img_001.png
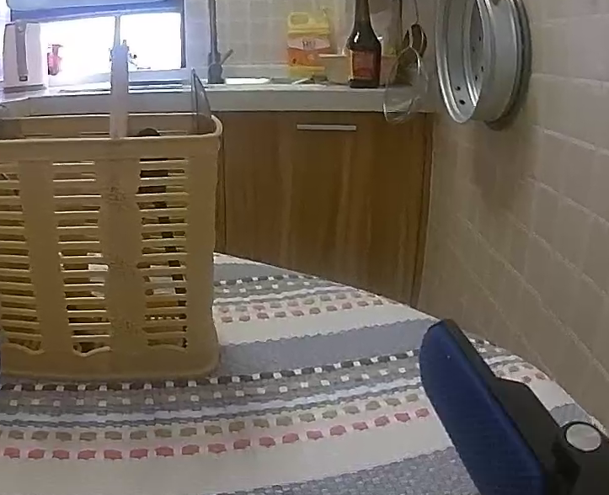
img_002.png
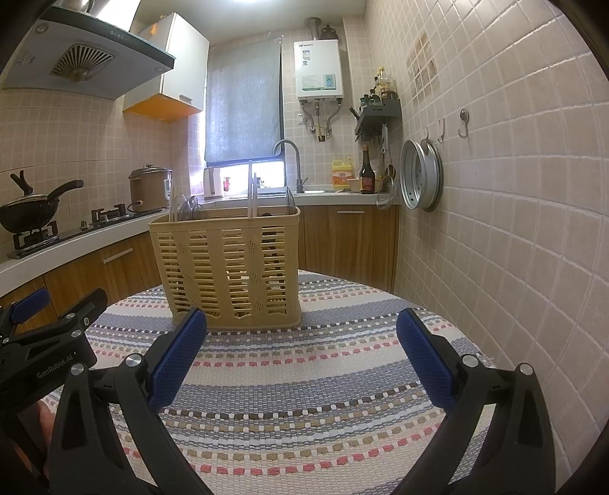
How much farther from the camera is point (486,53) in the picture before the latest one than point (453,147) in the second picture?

174 mm

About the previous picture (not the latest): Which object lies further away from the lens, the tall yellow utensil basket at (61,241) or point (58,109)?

point (58,109)

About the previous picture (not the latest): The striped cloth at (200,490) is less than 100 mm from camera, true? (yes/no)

no

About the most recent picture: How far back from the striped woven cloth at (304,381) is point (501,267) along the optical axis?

155 mm

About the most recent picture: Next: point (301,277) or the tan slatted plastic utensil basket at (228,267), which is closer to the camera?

the tan slatted plastic utensil basket at (228,267)

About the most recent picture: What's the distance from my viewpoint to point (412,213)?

978 mm

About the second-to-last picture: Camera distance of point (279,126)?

1218 mm

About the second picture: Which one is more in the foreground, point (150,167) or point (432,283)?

point (432,283)

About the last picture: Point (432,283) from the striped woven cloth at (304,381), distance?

722 mm

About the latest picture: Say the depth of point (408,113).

858 mm

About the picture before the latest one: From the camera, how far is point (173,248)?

271 mm

